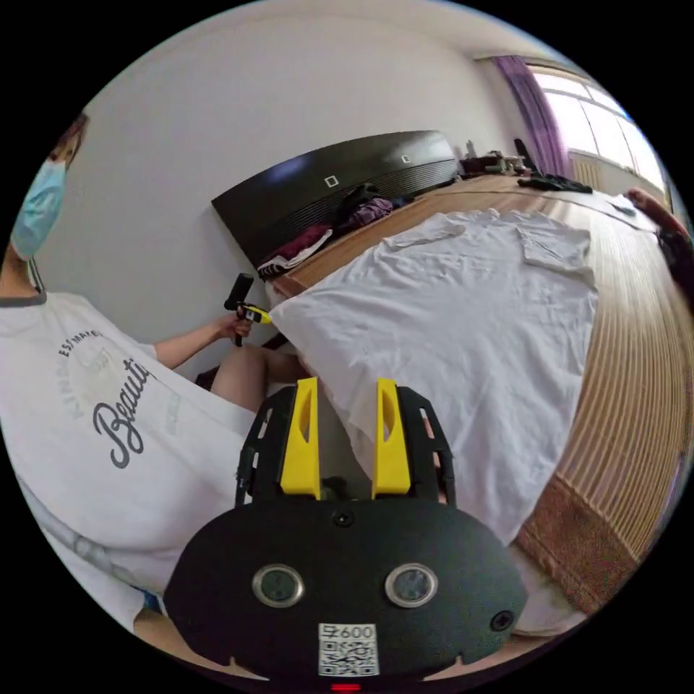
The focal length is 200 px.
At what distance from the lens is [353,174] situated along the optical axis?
1477 mm

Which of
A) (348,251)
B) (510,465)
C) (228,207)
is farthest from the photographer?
(228,207)

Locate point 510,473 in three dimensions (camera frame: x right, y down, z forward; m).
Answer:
(0.184, 0.129, 0.156)

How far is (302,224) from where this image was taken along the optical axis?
1.550m

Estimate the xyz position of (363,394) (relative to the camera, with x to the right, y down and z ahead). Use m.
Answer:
(0.037, 0.068, 0.348)

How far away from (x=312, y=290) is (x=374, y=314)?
1.073 feet

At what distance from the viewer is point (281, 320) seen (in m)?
0.651

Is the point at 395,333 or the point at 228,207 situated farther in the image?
the point at 228,207

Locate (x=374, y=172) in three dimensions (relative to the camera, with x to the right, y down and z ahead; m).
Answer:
(0.316, -1.790, 1.518)

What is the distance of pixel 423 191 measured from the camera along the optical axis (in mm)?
1733

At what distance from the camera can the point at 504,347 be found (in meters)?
0.253

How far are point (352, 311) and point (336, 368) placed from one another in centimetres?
15.8

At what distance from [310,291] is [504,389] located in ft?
2.074

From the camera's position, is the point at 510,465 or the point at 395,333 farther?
the point at 395,333

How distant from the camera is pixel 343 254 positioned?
918mm

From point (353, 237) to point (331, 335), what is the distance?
88.8 centimetres

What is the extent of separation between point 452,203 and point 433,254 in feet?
2.582

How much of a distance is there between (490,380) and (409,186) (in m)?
2.376

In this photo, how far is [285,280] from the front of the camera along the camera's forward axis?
98.7cm

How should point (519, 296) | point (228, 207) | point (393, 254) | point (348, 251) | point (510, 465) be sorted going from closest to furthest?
point (510, 465) < point (519, 296) < point (393, 254) < point (348, 251) < point (228, 207)

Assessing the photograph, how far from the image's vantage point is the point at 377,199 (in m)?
1.256

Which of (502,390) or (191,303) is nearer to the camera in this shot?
(502,390)

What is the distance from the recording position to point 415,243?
2.130 feet
